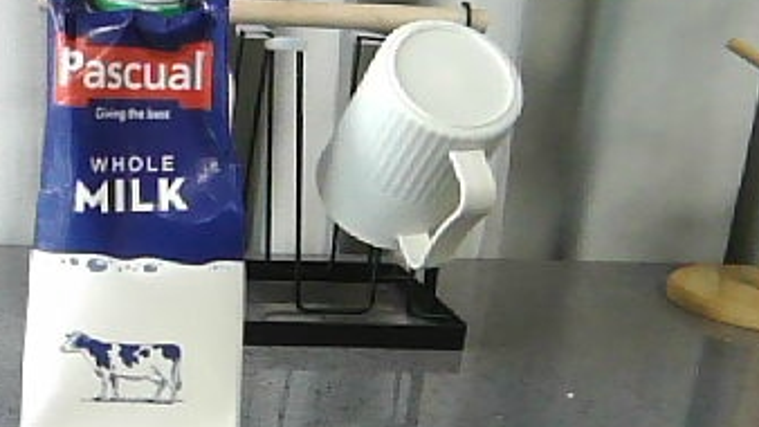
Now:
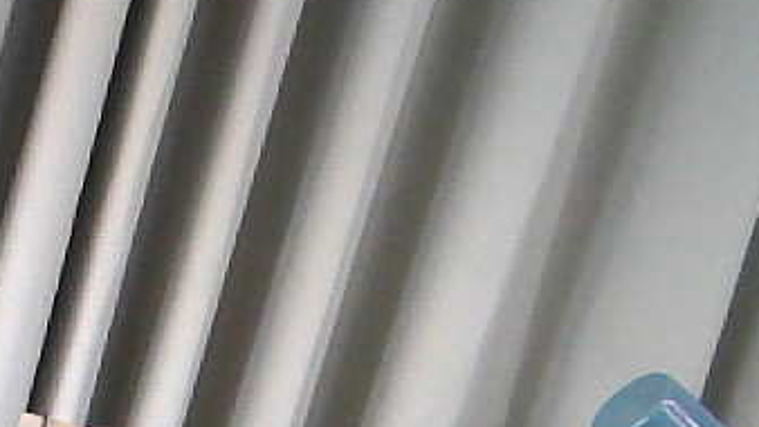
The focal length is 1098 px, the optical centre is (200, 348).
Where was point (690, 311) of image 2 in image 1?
out of view
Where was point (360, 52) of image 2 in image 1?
out of view
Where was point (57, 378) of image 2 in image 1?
out of view
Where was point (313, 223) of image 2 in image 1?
out of view
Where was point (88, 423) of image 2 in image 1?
hidden
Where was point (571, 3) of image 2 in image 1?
out of view
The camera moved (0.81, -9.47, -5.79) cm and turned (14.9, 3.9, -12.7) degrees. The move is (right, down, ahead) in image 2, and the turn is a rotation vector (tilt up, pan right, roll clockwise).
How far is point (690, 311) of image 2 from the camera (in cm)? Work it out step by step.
Same point in image 1: out of view, so can't triangulate
Depth ≈ 86.5 cm
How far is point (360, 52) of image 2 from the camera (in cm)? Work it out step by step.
Same point in image 1: out of view, so can't triangulate
Depth ≈ 83.4 cm
